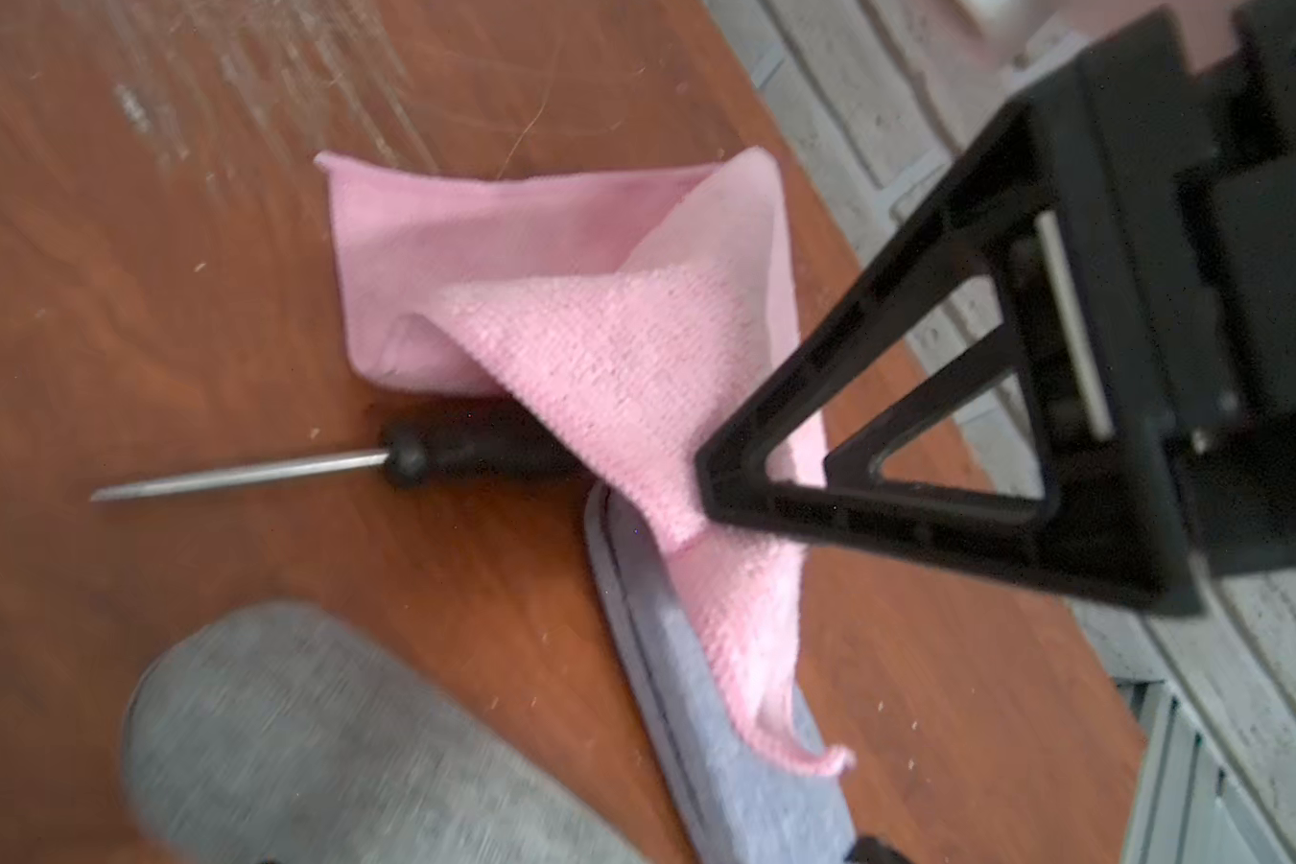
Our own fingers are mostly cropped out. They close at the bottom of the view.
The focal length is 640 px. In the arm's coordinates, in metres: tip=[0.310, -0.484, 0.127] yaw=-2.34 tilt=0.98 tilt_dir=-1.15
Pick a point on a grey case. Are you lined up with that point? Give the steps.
Grey case: at (394, 815)
Where the gripper would land if lowered vertically: (434, 838)
Error right in the picture ≈ -0.009 m
Error up in the picture ≈ 0.005 m
Picture right, in the arm's axes = (cos(yaw), sin(yaw)) = (cos(-2.34), sin(-2.34)) = (-0.696, -0.718)
Picture up, in the arm's axes = (-sin(yaw), cos(yaw)) = (0.718, -0.696)
Move = error right · picture right + error up · picture up = -0.009 · (-0.696, -0.718) + 0.005 · (0.718, -0.696) = (0.010, 0.003) m
Target = tip + move = (0.310, -0.484) + (0.010, 0.003) = (0.320, -0.481) m
Distance to move = √(0.010² + 0.003²) = 0.010 m
Lined up (within 0.02 m)? 0.010 < 0.02, so yes
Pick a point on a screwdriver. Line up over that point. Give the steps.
Screwdriver: at (273, 472)
Where the gripper would land if lowered vertically: (434, 838)
Error right in the picture ≈ -0.049 m
Error up in the picture ≈ 0.091 m
Picture right, in the arm's axes = (cos(yaw), sin(yaw)) = (cos(-2.34), sin(-2.34)) = (-0.696, -0.718)
Picture up, in the arm's axes = (-sin(yaw), cos(yaw)) = (0.718, -0.696)
Move = error right · picture right + error up · picture up = -0.049 · (-0.696, -0.718) + 0.091 · (0.718, -0.696) = (0.099, -0.028) m
Target = tip + move = (0.310, -0.484) + (0.099, -0.028) = (0.409, -0.512) m
Distance to move = √(0.099² + (-0.028)²) = 0.103 m
Lined up before the move (within 0.02 m)? 0.103 ≥ 0.02, so no
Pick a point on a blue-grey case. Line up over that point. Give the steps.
Blue-grey case: at (734, 797)
Where the gripper would land if lowered vertically: (434, 838)
Error right in the picture ≈ 0.102 m
Error up in the picture ≈ 0.008 m
Picture right, in the arm's axes = (cos(yaw), sin(yaw)) = (cos(-2.34), sin(-2.34)) = (-0.696, -0.718)
Picture up, in the arm's axes = (-sin(yaw), cos(yaw)) = (0.718, -0.696)
Move = error right · picture right + error up · picture up = 0.102 · (-0.696, -0.718) + 0.008 · (0.718, -0.696) = (-0.065, -0.079) m
Target = tip + move = (0.310, -0.484) + (-0.065, -0.079) = (0.245, -0.563) m
Distance to move = √((-0.065)² + (-0.079)²) = 0.102 m
Lined up before the move (within 0.02 m)? 0.102 ≥ 0.02, so no
